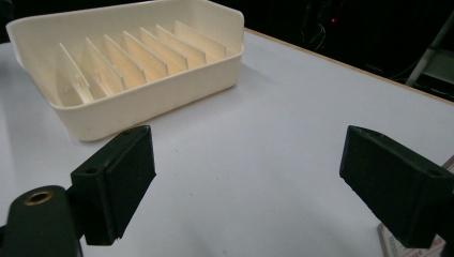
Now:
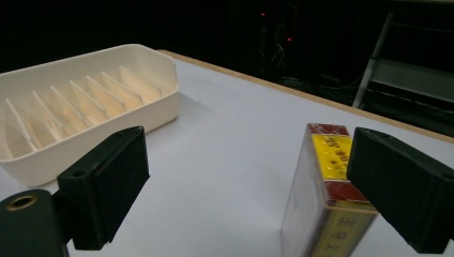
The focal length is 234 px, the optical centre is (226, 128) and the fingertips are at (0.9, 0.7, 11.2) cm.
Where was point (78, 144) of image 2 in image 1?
[134, 99]
